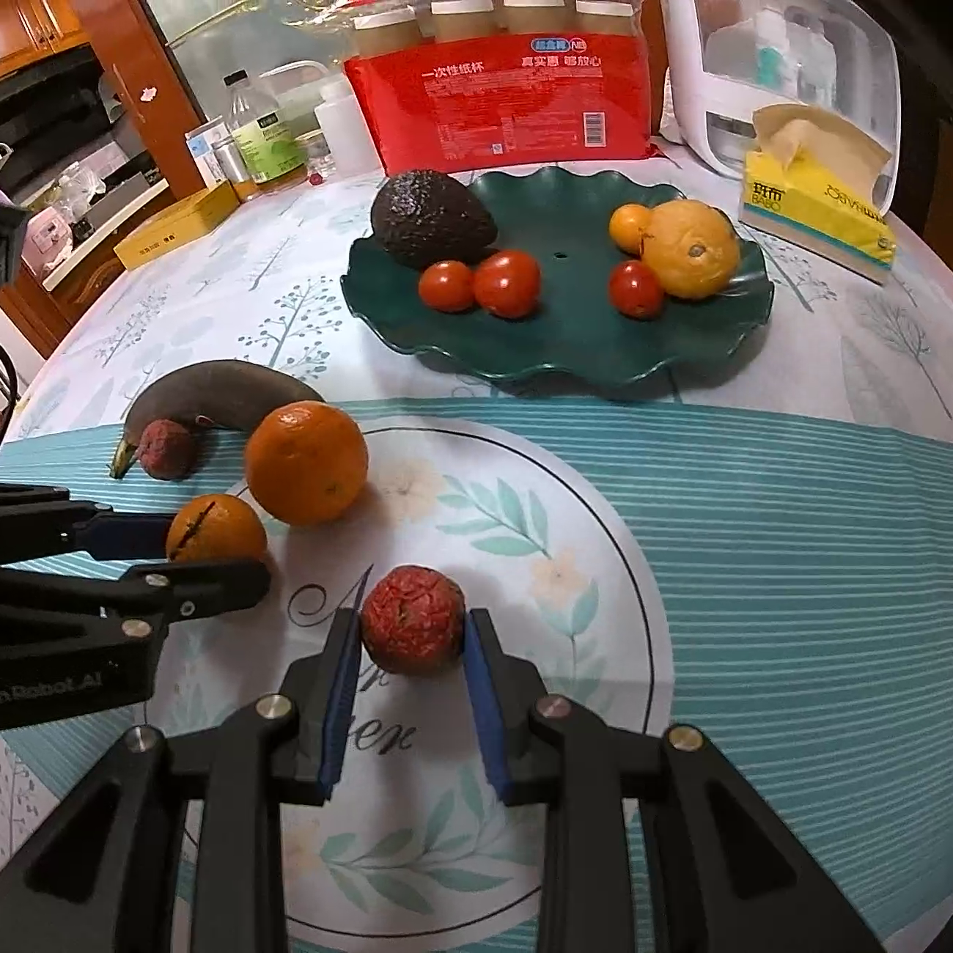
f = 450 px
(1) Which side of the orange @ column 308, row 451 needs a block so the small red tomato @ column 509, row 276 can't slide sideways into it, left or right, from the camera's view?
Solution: right
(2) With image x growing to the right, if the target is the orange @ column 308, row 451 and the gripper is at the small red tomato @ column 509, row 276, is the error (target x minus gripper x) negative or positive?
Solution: negative
